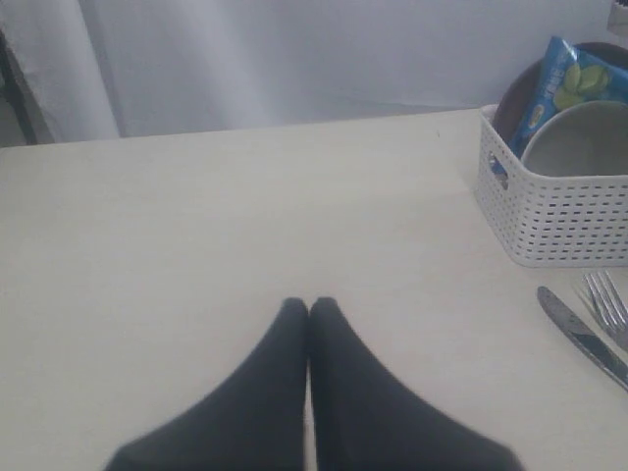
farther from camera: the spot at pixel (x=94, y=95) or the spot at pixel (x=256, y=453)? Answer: the spot at pixel (x=94, y=95)
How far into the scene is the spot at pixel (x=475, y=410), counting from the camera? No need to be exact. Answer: 0.31 m
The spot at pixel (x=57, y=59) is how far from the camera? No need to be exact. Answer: 0.89 m
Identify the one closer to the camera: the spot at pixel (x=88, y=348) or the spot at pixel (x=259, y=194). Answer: the spot at pixel (x=88, y=348)
